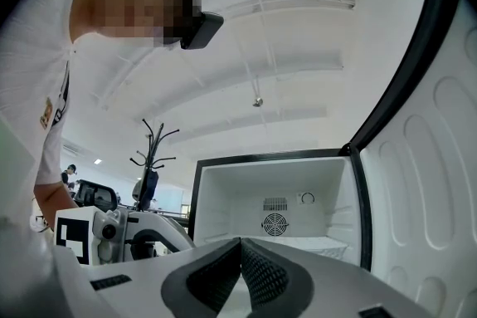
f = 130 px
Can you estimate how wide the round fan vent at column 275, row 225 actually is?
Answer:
Around 3.4 in.
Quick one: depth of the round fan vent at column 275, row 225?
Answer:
Around 17.8 in.
